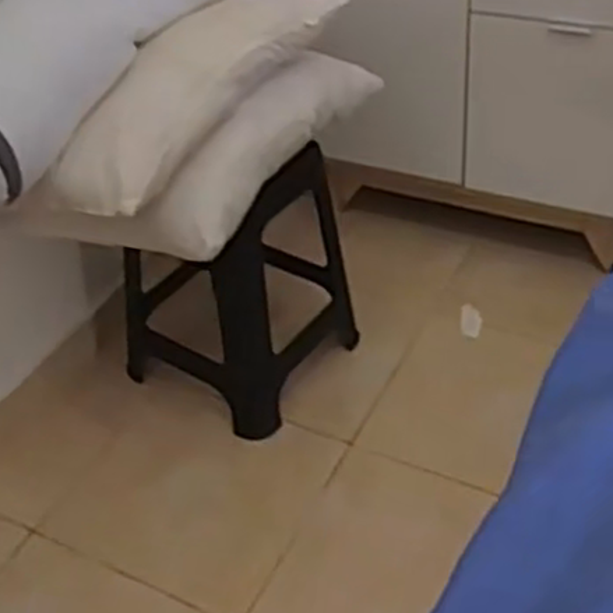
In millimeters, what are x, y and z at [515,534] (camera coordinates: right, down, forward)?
(121, 131, 600)

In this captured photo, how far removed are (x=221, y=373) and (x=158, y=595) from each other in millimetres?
339

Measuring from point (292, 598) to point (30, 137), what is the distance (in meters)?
0.753

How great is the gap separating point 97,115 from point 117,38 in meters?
0.144

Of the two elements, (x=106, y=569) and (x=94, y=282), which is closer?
(x=106, y=569)

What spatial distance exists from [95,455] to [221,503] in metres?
0.238

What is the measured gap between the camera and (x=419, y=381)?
1.723 metres

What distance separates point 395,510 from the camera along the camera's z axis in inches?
61.80

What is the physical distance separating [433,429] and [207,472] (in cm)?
37.6

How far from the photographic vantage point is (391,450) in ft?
5.386

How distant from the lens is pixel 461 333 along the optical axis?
5.857 feet

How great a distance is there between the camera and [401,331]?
5.886 feet

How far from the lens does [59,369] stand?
171.4 centimetres

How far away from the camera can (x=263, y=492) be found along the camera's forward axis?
1.582 metres

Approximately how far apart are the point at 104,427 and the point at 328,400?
384 mm

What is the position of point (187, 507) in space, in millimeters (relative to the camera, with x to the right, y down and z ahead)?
(-188, 312, 1583)

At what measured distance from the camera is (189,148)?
4.331ft

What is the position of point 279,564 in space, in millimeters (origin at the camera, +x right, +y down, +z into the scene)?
(-41, 376, 1503)

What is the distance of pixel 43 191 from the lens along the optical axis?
4.227 ft
